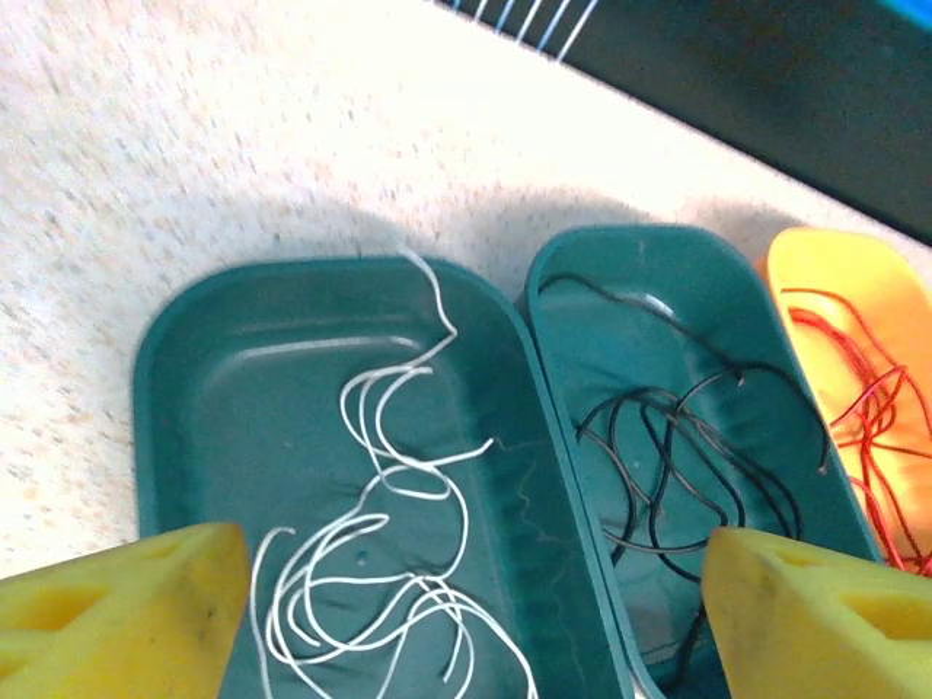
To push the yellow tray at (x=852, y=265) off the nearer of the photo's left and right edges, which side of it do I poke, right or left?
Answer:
left
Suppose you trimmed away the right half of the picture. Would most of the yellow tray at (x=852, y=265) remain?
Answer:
no
